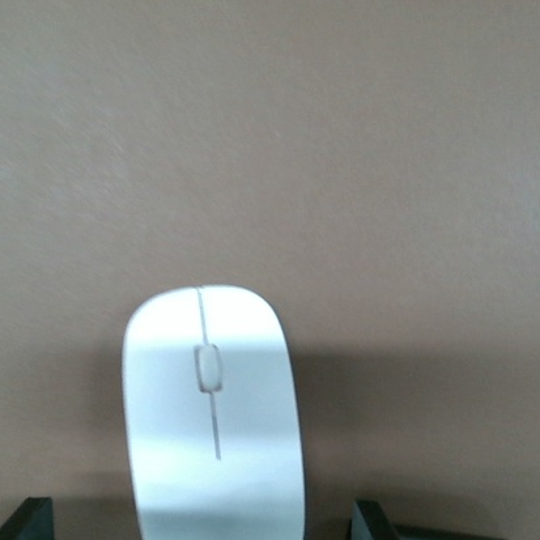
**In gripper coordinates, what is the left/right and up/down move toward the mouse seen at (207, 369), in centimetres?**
0.1 centimetres to the right; 4.5 centimetres up.

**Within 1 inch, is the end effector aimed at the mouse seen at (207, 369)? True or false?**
False.

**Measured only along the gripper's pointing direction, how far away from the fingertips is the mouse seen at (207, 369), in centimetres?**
Approx. 0.9 centimetres.

